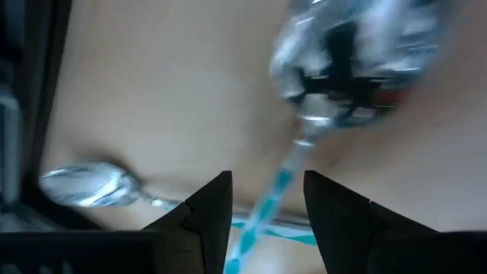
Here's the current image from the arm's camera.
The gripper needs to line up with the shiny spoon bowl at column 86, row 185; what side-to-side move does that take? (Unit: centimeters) 10.8 centimeters to the left
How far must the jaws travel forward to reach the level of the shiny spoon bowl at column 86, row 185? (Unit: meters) Approximately 0.034 meters
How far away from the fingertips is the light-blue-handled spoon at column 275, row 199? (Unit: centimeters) Approximately 1.8 centimeters
